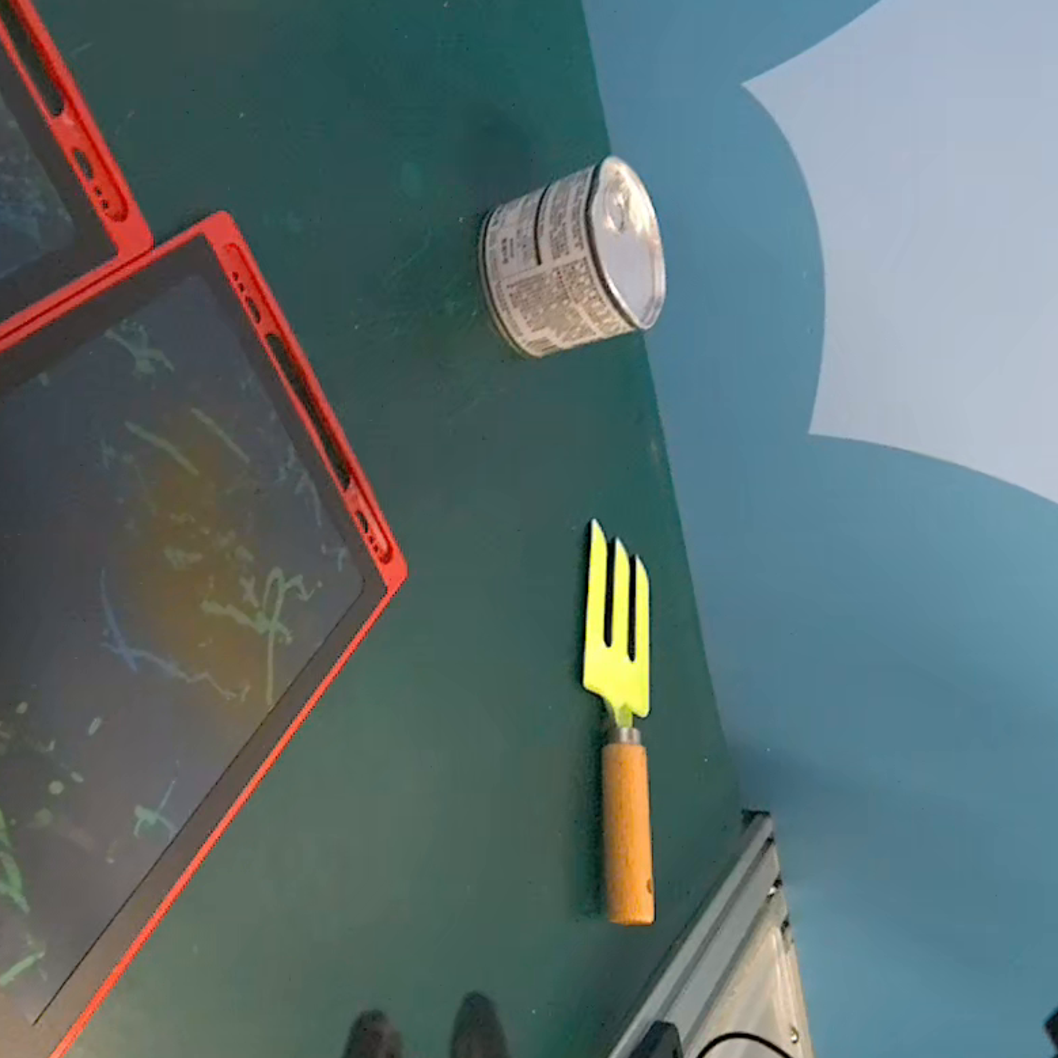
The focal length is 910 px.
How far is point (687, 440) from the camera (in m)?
0.596
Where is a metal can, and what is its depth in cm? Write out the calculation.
Location: (573, 273)
Edges: (484, 280), (659, 235)
Apparent span = √((659 - 484)² + (280 - 235)²) = 181 px
True span ≈ 8.6 cm
Distance from the camera = focal length × true span / apparent span = 910 × 8.6 / 181 = 43.2 cm
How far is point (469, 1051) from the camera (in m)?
0.084
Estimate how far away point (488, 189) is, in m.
0.440
